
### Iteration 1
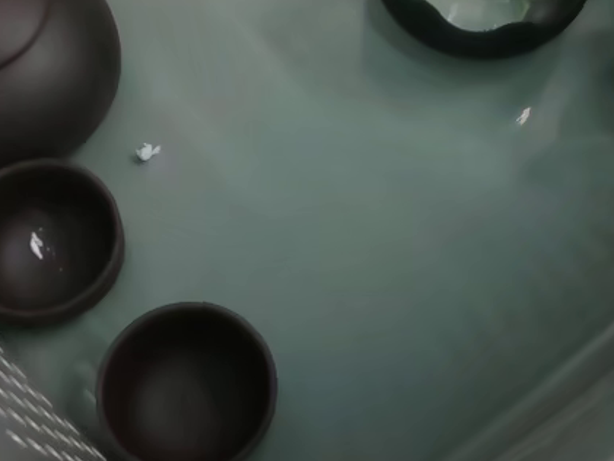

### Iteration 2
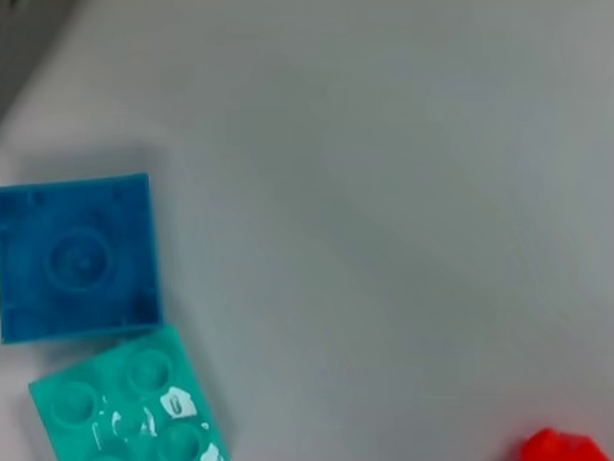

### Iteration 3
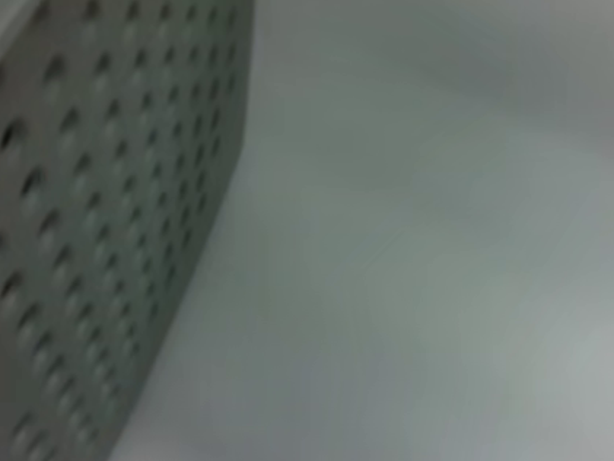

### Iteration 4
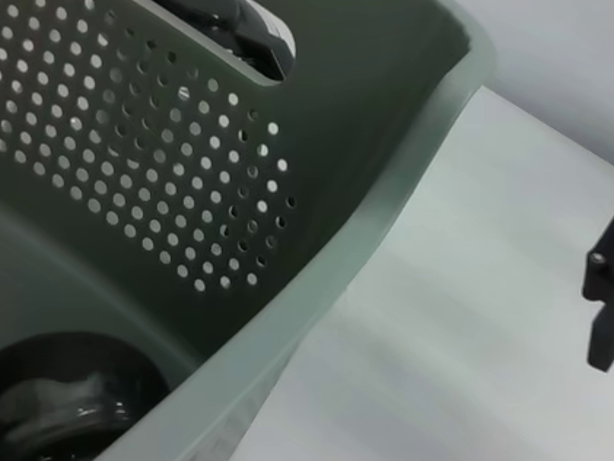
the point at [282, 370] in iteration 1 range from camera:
26.6 cm.
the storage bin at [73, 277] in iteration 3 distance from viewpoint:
13.7 cm.
